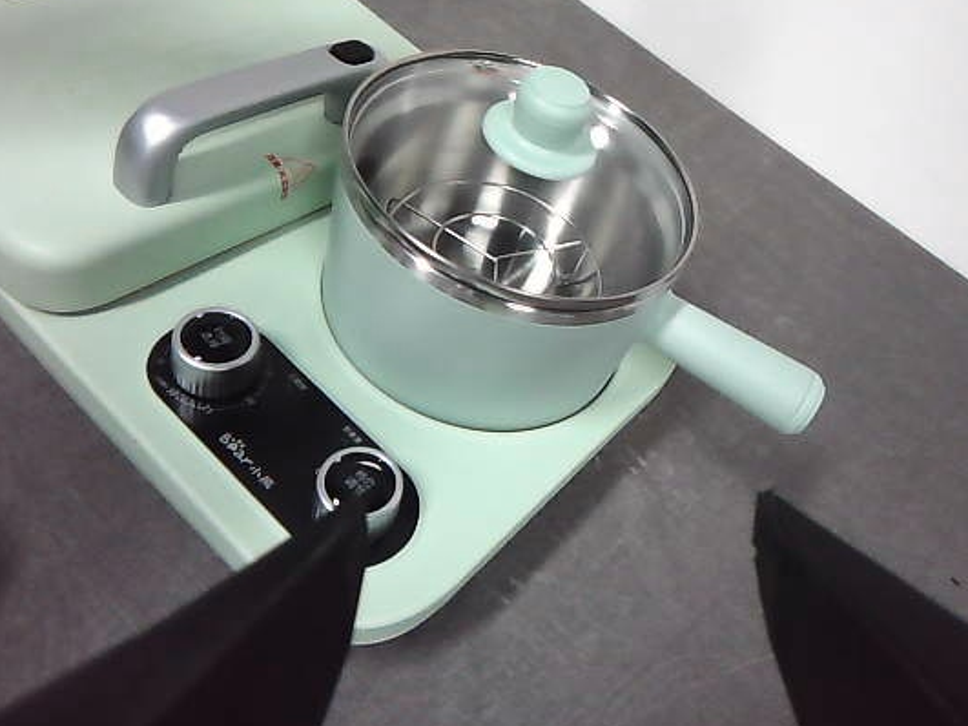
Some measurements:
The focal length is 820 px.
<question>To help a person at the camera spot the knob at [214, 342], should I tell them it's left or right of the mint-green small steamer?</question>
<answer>left</answer>
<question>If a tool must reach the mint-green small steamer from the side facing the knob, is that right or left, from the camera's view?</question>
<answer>left</answer>
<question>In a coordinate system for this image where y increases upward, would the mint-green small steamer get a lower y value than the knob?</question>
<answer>no</answer>
